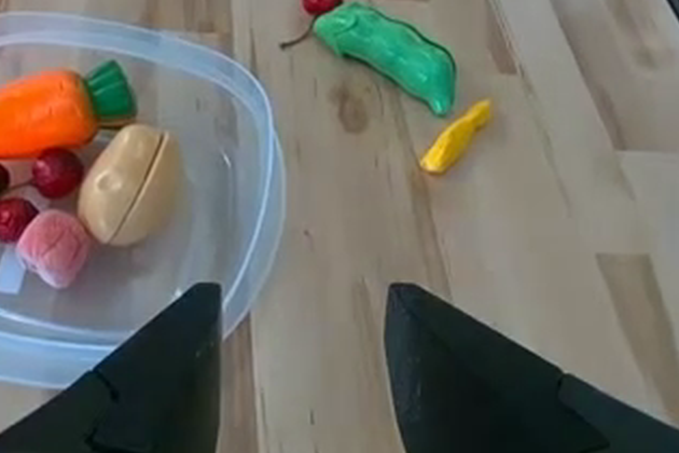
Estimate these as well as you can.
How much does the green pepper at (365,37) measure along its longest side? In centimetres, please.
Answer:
8.9
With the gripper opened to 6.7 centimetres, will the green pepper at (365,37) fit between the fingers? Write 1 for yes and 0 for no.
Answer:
1
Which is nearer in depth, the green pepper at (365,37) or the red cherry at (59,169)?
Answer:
red cherry
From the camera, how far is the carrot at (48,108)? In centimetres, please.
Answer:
31.9
